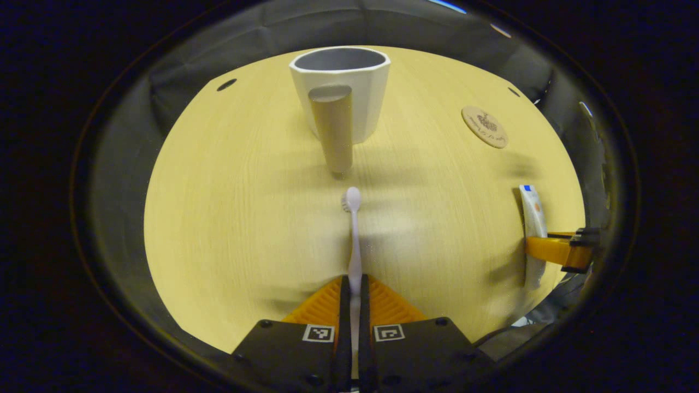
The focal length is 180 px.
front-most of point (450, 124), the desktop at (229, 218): the desktop at (229, 218)
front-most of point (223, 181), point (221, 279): point (221, 279)
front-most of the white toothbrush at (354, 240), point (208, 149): the white toothbrush at (354, 240)
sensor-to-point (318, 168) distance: 15.8 centimetres
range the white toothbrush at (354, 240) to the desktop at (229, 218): 12.6 centimetres
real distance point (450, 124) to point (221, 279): 33.2 centimetres
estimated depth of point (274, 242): 13.9 centimetres
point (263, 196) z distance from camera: 15.0 centimetres
